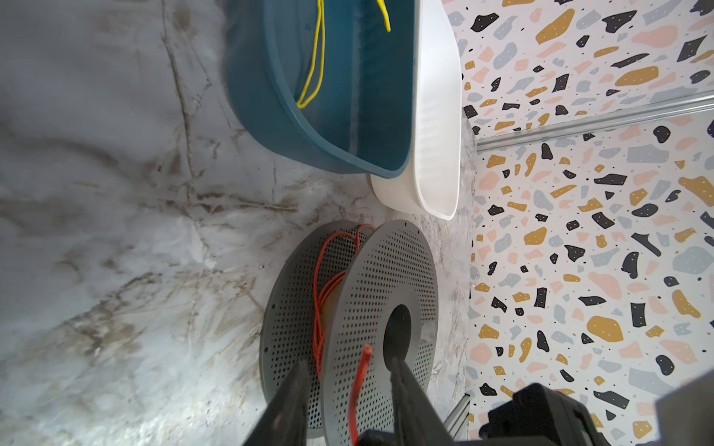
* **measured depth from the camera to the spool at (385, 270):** 20.2 centimeters
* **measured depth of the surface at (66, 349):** 11.1 centimeters
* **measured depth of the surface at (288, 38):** 19.8 centimeters
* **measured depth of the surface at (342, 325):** 16.0 centimeters
